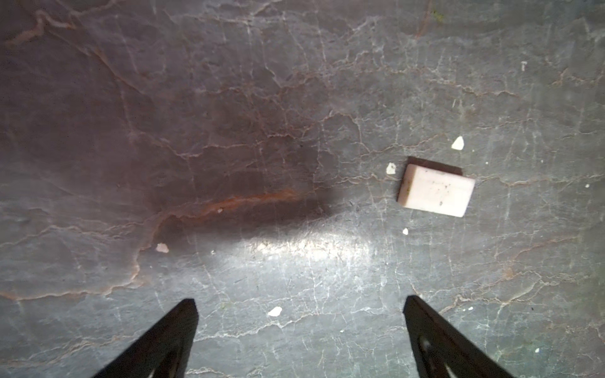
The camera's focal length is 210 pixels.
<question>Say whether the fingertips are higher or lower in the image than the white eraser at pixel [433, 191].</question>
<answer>lower</answer>
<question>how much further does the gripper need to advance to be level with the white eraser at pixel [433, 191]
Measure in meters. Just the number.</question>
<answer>0.054</answer>
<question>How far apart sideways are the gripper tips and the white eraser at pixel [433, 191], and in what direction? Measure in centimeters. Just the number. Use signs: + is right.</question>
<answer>8.2</answer>
